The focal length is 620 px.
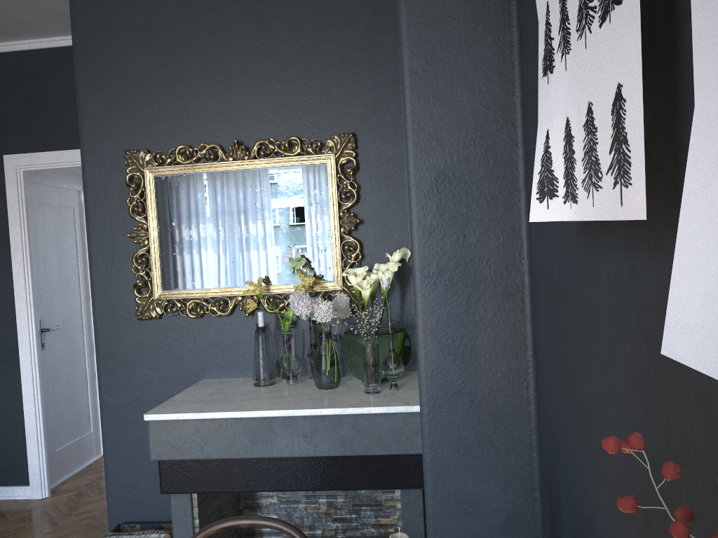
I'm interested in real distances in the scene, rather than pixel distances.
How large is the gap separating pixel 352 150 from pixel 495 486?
158 cm

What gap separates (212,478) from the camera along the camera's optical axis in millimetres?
2239

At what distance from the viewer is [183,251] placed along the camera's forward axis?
2.79m

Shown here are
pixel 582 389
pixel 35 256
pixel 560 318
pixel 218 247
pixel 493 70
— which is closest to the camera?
pixel 582 389

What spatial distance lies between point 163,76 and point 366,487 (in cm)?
197

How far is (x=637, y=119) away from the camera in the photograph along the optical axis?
0.50m

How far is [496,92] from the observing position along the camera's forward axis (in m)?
1.58

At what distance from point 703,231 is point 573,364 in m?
0.86

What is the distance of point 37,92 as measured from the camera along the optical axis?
4037 mm

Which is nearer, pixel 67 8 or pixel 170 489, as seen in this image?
pixel 170 489

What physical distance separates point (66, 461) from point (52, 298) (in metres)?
1.19

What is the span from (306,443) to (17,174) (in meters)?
3.04

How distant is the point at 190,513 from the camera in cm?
229

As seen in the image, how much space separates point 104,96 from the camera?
2.82 meters

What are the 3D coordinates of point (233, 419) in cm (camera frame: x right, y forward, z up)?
(-44, 220, -50)

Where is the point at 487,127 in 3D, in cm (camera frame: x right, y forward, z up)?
(33, 159, 39)

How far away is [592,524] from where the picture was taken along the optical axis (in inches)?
43.4

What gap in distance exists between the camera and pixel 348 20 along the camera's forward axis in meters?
2.70

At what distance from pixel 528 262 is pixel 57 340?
155 inches

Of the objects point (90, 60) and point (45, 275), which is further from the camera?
point (45, 275)

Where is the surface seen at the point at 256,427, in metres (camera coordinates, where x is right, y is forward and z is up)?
(-0.36, 2.20, -0.53)

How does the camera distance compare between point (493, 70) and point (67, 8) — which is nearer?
point (493, 70)

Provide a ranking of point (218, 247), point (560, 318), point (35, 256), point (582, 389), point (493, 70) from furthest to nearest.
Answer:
point (35, 256)
point (218, 247)
point (493, 70)
point (560, 318)
point (582, 389)
